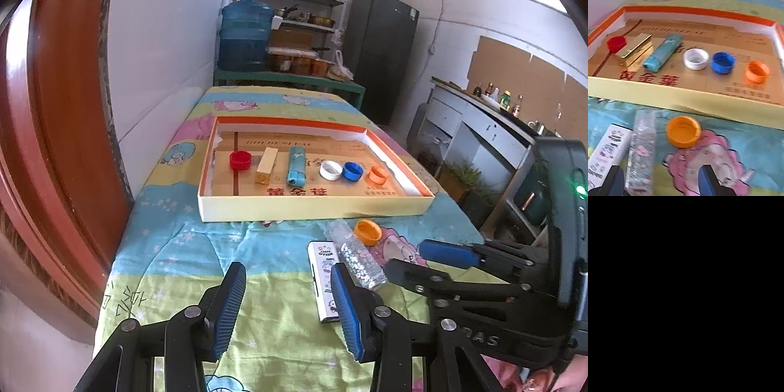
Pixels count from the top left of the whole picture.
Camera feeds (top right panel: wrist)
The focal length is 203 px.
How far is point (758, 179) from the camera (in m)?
0.158
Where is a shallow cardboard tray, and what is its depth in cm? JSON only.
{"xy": [665, 96], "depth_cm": 20.0}
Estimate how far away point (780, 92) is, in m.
0.220
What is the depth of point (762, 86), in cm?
22.8
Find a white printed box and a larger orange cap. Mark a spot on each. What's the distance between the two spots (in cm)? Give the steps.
White printed box: at (602, 156), depth ≈ 17.3 cm
Larger orange cap: at (684, 131), depth ≈ 18.9 cm
Difference in the image plane ≈ 7.7 cm
Depth difference = 18.9 - 17.3 = 1.6 cm
Distance = √(difference in the image plane² + depth difference²) = √(7.7² + 1.6²) = 7.9 cm
